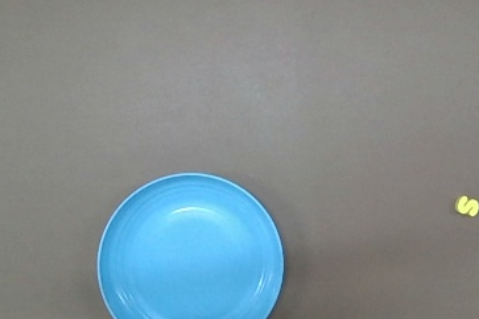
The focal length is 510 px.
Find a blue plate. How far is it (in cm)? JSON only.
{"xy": [191, 257], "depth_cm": 56.6}
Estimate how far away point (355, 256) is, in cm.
57.7
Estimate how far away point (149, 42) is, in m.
0.573
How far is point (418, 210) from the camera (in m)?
0.580
